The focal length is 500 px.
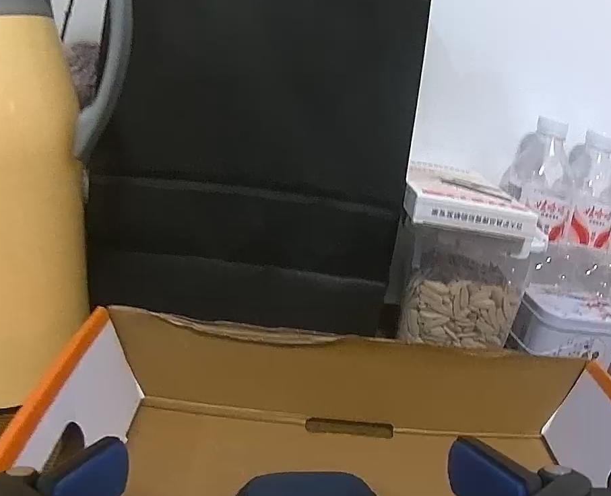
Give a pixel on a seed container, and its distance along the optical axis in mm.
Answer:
[461, 285], 398 mm

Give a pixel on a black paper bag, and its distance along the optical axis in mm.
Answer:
(259, 137), 380 mm

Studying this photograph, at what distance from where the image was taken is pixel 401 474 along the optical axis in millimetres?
281

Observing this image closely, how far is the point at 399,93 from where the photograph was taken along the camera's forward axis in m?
0.36

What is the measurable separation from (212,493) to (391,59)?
0.32 m

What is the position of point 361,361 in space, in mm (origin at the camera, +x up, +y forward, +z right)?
(-69, 303, 35)

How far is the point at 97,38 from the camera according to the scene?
422mm

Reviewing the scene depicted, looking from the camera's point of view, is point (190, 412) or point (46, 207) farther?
point (190, 412)

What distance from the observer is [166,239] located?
402 mm

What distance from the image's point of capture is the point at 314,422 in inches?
12.45

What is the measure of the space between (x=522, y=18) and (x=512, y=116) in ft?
0.35

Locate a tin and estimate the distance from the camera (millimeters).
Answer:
(569, 332), 403 millimeters

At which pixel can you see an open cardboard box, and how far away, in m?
[347, 366], 0.304 m

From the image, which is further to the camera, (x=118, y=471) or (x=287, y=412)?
(x=287, y=412)

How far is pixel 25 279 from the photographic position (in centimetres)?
27.2

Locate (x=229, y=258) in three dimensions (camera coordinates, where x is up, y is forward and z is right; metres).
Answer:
(-0.008, 0.406, -0.062)

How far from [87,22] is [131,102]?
13.4 centimetres

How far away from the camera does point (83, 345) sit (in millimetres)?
248

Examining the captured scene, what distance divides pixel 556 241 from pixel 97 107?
428mm

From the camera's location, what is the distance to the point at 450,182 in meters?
0.41

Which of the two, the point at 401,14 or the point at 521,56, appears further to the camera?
the point at 521,56
